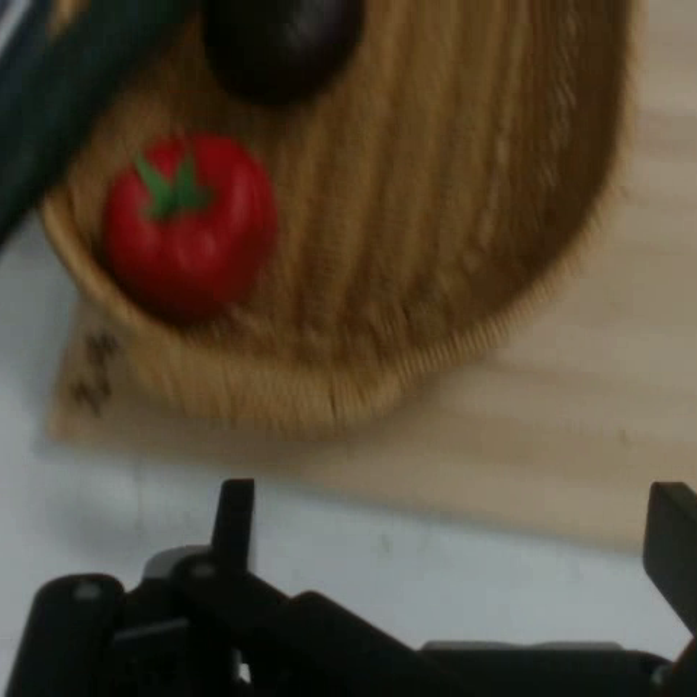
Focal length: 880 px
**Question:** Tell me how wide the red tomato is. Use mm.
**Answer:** 83

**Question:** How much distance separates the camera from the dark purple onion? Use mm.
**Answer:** 410

